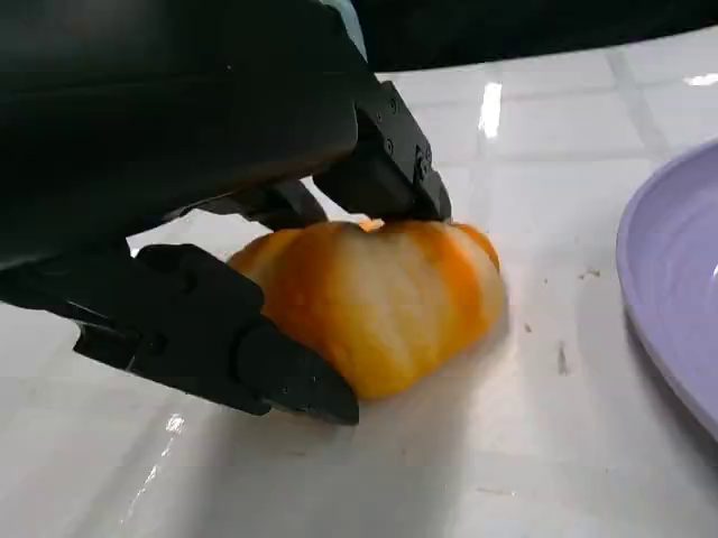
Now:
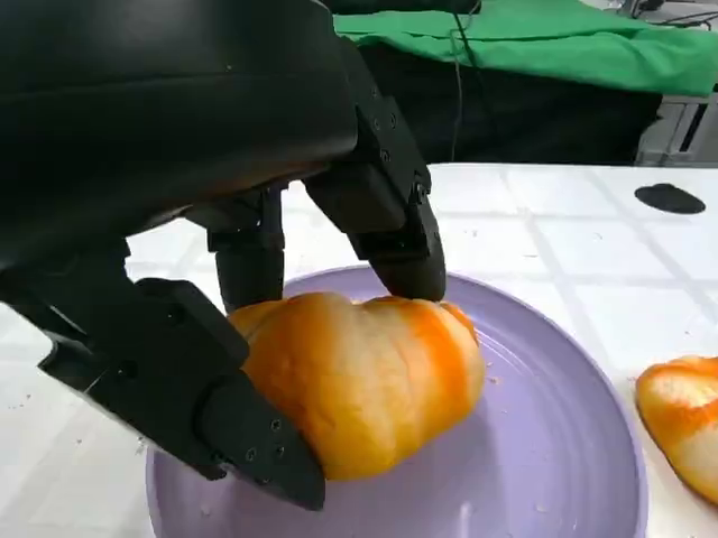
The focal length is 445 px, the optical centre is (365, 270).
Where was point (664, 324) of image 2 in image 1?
out of view
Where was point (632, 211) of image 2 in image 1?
out of view
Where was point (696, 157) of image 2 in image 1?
out of view
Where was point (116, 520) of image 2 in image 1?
[593, 477]
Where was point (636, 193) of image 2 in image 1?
out of view
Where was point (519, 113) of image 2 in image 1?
out of view
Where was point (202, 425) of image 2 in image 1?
on the gripper
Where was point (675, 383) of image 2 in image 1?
out of view
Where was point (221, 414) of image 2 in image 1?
on the gripper
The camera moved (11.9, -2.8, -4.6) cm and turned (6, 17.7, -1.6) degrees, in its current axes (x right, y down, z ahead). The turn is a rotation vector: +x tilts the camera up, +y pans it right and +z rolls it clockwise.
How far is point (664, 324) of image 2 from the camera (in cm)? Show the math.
Match in image 1: out of view, so can't triangulate
Estimated depth ≈ 26.6 cm
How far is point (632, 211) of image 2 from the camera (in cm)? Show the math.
Match in image 1: out of view, so can't triangulate
Estimated depth ≈ 38.5 cm
